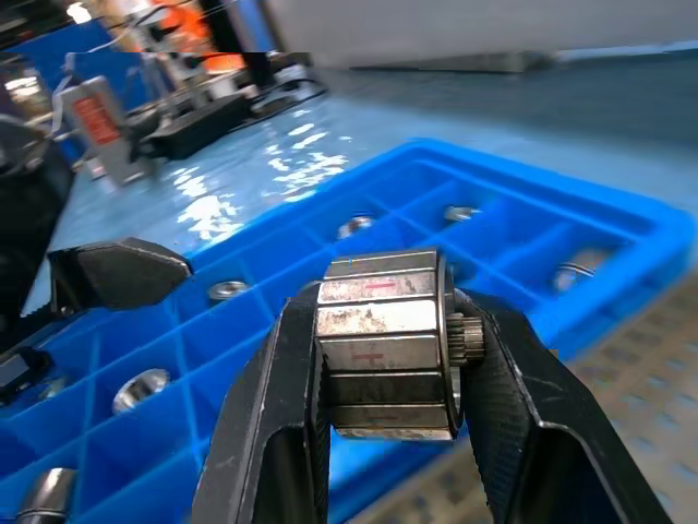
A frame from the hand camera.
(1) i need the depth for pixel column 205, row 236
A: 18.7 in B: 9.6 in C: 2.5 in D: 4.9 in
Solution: A
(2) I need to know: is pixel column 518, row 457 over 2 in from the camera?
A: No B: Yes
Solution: B
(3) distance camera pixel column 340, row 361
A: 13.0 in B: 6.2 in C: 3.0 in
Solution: C
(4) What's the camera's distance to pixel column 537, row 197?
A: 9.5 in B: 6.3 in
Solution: A
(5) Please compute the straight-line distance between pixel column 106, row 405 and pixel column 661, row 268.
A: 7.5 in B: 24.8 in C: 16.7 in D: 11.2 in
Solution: D
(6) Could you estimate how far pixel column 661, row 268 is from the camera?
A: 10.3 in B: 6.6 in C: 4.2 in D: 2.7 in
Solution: B
